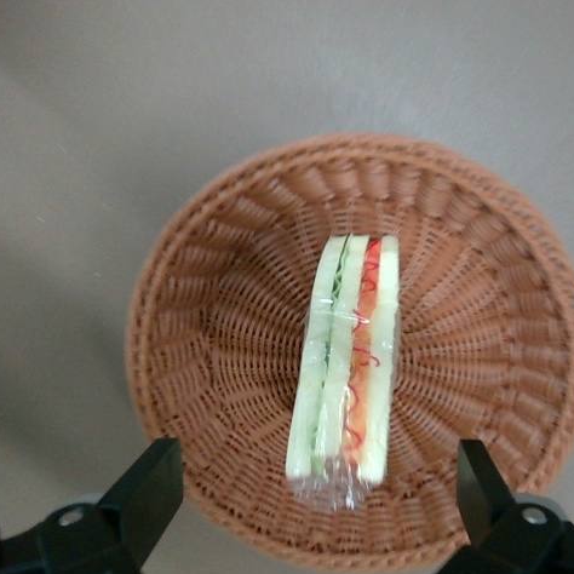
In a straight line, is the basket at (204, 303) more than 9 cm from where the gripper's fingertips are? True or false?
True
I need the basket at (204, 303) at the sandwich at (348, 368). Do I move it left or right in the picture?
Right
